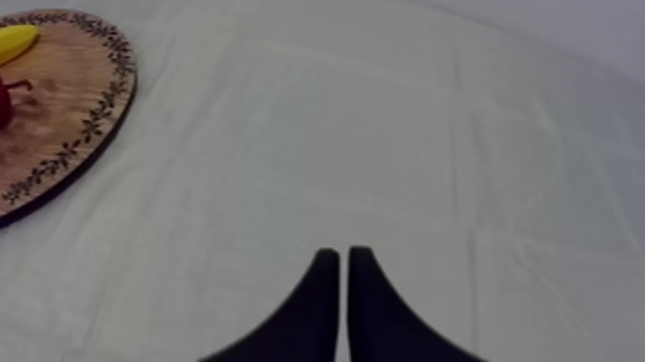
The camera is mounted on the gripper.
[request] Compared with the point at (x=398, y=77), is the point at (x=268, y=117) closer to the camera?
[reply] yes
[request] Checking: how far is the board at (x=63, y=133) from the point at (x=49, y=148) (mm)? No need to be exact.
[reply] 20 millimetres
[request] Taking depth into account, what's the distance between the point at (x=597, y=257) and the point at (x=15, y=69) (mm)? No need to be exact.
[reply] 598 millimetres
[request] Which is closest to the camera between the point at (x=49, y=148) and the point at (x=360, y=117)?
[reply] the point at (x=49, y=148)
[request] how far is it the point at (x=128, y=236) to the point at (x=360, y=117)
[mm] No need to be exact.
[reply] 229 millimetres
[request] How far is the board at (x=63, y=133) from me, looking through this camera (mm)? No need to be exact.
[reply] 346 millimetres
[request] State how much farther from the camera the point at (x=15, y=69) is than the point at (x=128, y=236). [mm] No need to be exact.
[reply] 99 millimetres
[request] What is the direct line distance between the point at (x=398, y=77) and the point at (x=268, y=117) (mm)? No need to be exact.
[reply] 155 millimetres
